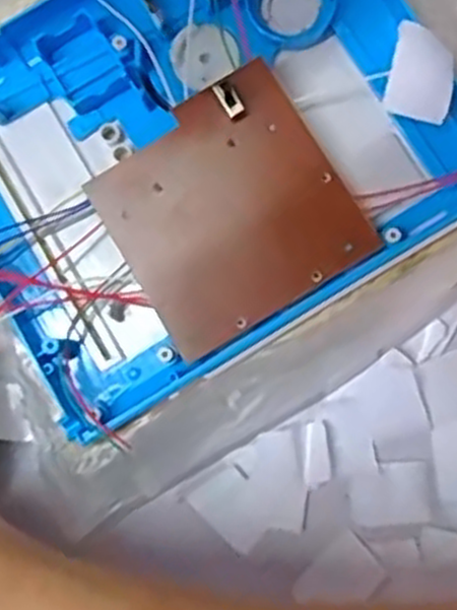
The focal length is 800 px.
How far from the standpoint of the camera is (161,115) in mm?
268

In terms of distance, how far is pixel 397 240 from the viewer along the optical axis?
254 millimetres

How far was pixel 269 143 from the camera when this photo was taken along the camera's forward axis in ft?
0.845

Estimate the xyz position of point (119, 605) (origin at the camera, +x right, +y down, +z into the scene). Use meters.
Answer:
(-0.023, 0.064, 0.180)

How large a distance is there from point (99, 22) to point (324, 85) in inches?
3.19

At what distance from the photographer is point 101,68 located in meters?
0.271

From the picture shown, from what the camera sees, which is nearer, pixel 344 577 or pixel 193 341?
pixel 193 341

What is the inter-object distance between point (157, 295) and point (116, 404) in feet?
0.120

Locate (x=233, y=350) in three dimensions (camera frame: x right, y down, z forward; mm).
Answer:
(1, 14, 254)

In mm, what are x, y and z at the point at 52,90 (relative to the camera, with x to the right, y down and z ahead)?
(-61, -74, 272)

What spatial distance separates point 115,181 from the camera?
0.259 m

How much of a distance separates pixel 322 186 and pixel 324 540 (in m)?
0.122

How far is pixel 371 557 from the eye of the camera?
0.926 ft

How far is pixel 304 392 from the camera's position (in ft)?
0.880

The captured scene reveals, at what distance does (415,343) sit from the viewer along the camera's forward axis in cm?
28.4

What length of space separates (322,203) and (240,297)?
0.132ft

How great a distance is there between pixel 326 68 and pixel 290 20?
0.072 feet

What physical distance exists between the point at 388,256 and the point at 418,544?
10.1 centimetres

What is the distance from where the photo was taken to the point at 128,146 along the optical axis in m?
0.270
